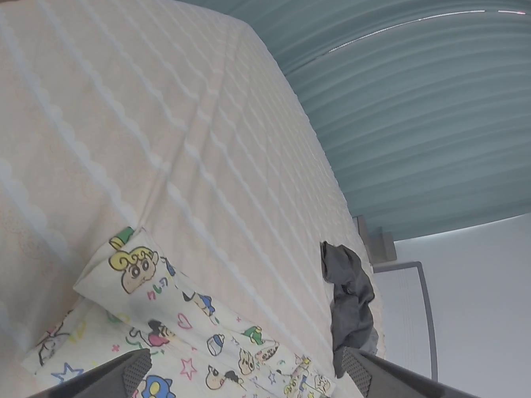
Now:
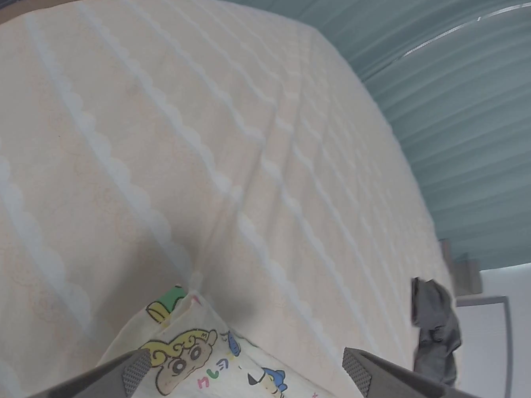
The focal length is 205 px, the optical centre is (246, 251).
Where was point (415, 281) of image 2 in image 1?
[324, 244]
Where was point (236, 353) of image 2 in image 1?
[172, 274]
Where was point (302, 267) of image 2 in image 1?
[217, 223]
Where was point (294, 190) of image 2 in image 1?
[210, 167]
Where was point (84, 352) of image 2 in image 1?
[63, 280]
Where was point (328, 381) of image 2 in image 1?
[250, 313]
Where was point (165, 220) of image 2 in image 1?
[116, 186]
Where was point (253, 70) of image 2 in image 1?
[182, 69]
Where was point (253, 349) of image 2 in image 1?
[184, 277]
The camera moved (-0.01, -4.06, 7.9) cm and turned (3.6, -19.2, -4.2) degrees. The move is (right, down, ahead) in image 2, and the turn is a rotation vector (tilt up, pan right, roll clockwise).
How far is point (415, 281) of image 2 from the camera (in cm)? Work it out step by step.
Match in image 1: (324, 244)
Lens distortion: too large to triangulate
Estimated depth ≈ 44.8 cm
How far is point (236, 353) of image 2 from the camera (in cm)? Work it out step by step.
Match in image 1: (172, 274)
Lens distortion: too large to triangulate
Estimated depth ≈ 14.3 cm
